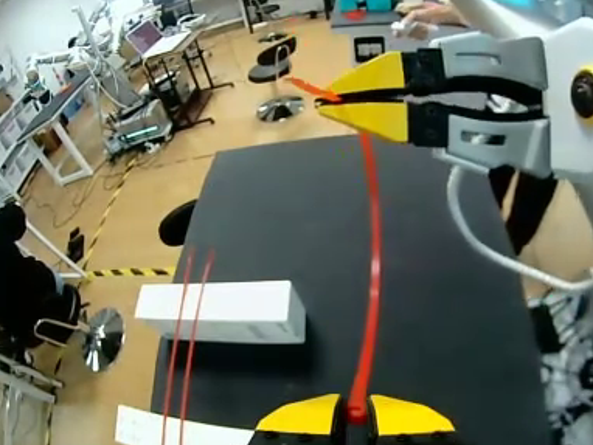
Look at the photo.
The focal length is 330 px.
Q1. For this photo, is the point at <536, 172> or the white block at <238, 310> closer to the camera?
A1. the point at <536, 172>

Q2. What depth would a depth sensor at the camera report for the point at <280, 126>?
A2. roughly 2.336 m

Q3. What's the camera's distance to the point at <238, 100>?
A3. roughly 2.754 m

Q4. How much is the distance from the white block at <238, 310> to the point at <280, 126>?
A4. roughly 2.047 m

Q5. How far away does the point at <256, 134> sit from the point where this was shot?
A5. roughly 2.341 m

